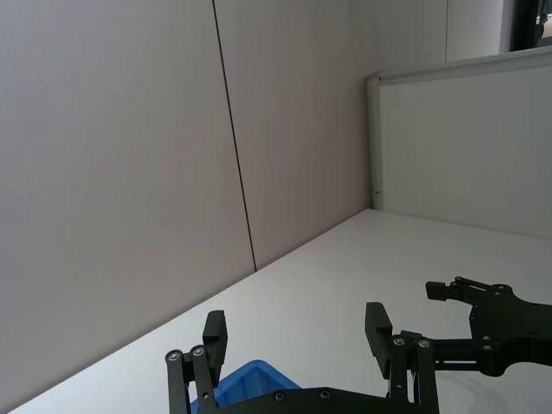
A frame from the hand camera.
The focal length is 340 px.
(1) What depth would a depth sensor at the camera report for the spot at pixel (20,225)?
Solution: 413 mm
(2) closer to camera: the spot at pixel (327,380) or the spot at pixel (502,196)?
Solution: the spot at pixel (327,380)
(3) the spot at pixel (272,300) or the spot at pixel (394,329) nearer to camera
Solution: the spot at pixel (394,329)
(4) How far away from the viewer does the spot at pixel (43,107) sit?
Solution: 413 mm
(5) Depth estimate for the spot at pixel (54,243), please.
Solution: 441 mm
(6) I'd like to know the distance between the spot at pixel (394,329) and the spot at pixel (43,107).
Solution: 549 mm
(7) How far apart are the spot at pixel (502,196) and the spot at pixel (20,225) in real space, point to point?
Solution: 861 mm
